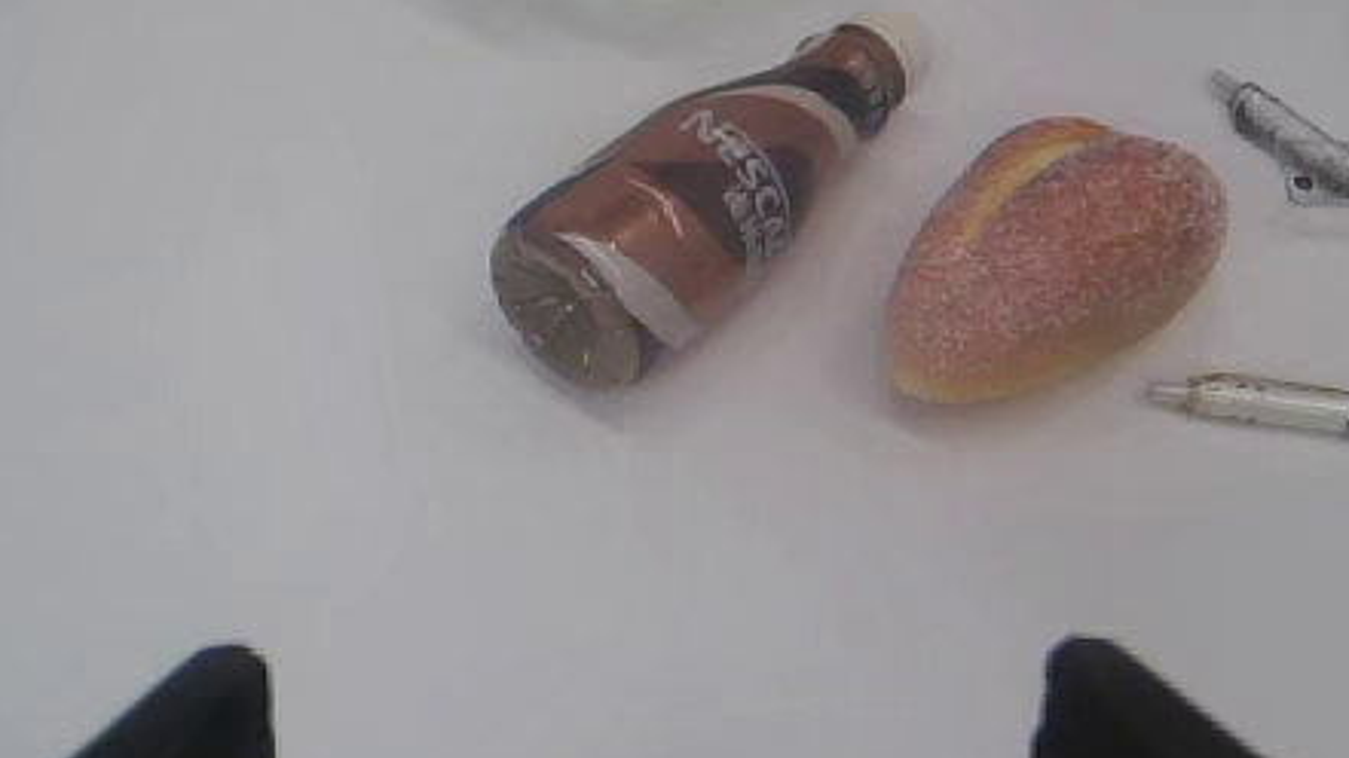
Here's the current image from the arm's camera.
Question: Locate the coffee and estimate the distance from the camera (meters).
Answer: x=686, y=221, 0.41 m

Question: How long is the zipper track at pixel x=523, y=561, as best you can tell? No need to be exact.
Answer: not in view

